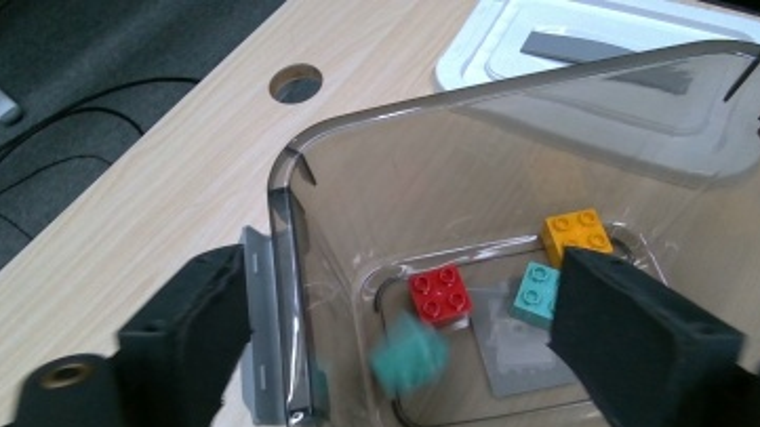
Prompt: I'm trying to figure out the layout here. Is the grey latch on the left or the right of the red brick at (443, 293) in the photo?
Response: Left.

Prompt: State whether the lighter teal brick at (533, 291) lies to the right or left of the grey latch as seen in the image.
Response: Right.

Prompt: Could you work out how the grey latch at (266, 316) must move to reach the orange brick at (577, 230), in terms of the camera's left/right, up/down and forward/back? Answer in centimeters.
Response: Right 17.8 centimetres; up 4.2 centimetres; forward 8.8 centimetres.

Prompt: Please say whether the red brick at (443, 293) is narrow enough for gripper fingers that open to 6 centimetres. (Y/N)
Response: Y.

